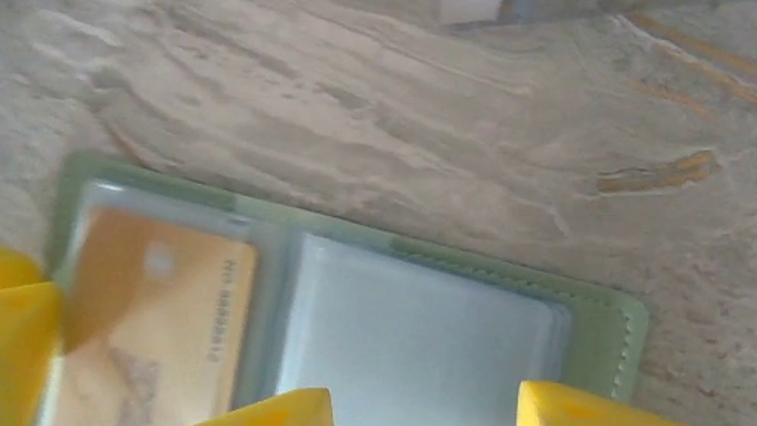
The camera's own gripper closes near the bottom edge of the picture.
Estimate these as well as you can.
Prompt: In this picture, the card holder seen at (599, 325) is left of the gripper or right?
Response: right

